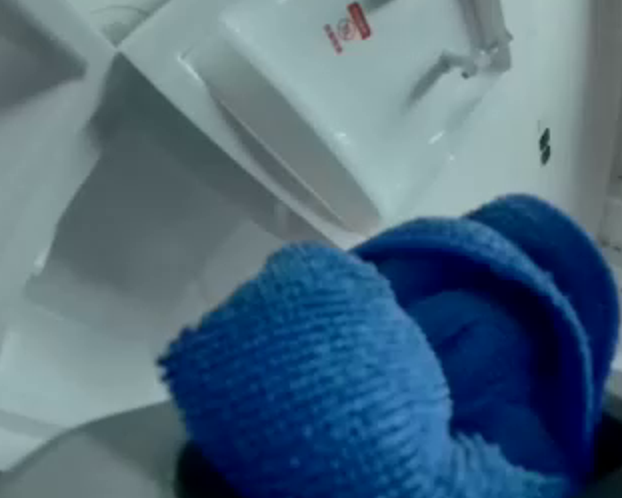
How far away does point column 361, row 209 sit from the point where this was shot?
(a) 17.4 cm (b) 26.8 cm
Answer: b
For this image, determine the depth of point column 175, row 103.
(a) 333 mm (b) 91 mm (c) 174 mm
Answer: c
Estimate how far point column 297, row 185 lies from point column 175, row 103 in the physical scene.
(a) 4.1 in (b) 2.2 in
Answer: a
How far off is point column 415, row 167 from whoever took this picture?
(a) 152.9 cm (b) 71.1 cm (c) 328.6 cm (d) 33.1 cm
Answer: d
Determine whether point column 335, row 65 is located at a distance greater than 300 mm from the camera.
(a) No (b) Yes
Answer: a
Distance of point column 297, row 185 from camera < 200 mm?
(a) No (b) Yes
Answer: a
